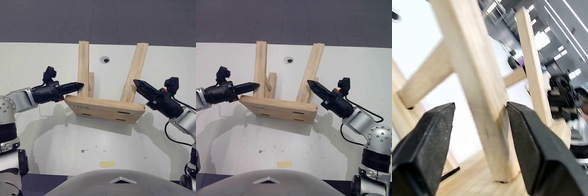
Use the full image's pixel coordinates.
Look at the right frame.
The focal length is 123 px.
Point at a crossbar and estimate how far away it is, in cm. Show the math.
Location: (424, 81)
Edge pixels: (418, 68), (438, 84)
Span in the image = sqrt((438 - 418)^2 + (84 - 68)^2) = 26 px
True span: about 2.7 cm
Depth = focal length * true span / span in the image = 123 * 2.7 / 26 = 12.8 cm
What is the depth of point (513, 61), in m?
0.755
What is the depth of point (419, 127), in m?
0.062
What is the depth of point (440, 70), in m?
0.122
